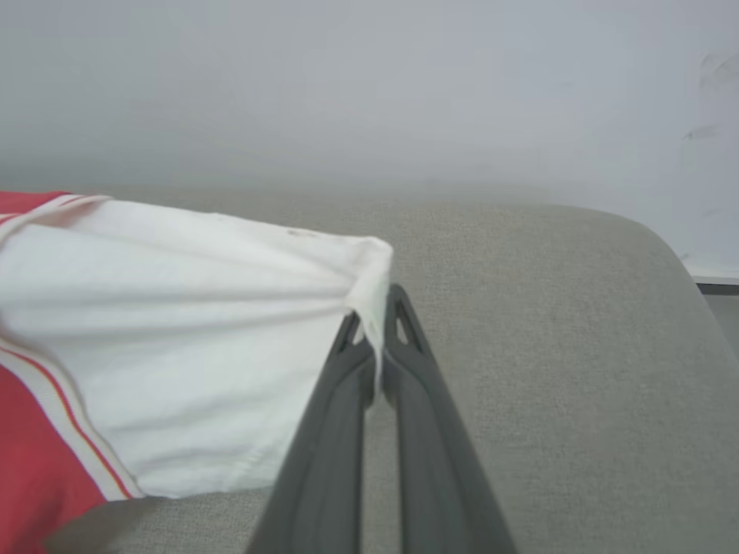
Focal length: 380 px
[request] Please tell me the depth of the spot at pixel x=557, y=83 as seen from the camera. I need it in centimetres. No need to be exact. Answer in a sentence.
[reply] The spot at pixel x=557, y=83 lies at roughly 44 centimetres from the camera.
[request] What is the depth value of the spot at pixel x=717, y=84? I need it in centimetres. No need to be exact. Answer in a sentence.
[reply] The z-distance from the camera to the spot at pixel x=717, y=84 is 43 centimetres.
[request] How far is the spot at pixel x=677, y=313 from where the picture was taken? I need it in centimetres. No need to be exact. Use a full sentence.
[reply] The distance from the camera to the spot at pixel x=677, y=313 comes out to 33 centimetres.
[request] Compute the norm of the vector from the spot at pixel x=577, y=395 to the spot at pixel x=202, y=118. I need it in centimetres. No need to be exact. Answer in a sentence.
[reply] The real-world distance between the spot at pixel x=577, y=395 and the spot at pixel x=202, y=118 is approximately 54 centimetres.
[request] Which sits further from the lens, the spot at pixel x=577, y=395 or the spot at pixel x=272, y=111? Answer in a sentence.
[reply] Given the spot at pixel x=272, y=111 and the spot at pixel x=577, y=395, the farther one from the lens is the spot at pixel x=272, y=111.
[request] Camera-to-spot at pixel x=495, y=377 range? I need it in centimetres. No need to be exact. Answer in a sentence.
[reply] From where the picture was taken, the spot at pixel x=495, y=377 is about 28 centimetres away.
[request] Checking: how far is the spot at pixel x=202, y=118 from my camera right now? I need it in centimetres. No need to be exact. Answer in a sentence.
[reply] The z-distance from the camera to the spot at pixel x=202, y=118 is 51 centimetres.
[request] how far between the spot at pixel x=495, y=377 and the spot at pixel x=272, y=111
I need it in centimetres. No need to be exact. Answer in a sentence.
[reply] The straight-line distance between the spot at pixel x=495, y=377 and the spot at pixel x=272, y=111 is 42 centimetres.
